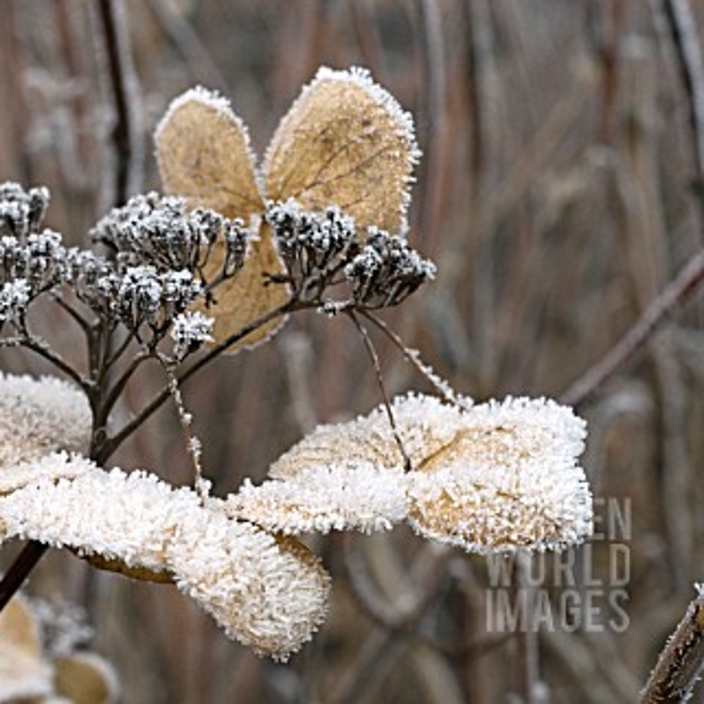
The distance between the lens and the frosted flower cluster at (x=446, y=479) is 178mm.
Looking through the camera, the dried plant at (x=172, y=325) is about 187mm away.
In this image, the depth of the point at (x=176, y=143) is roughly 206mm.
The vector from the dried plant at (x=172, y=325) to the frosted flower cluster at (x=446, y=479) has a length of 28mm.
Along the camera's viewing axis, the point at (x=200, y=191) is 206mm out.
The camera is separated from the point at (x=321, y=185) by 198mm.
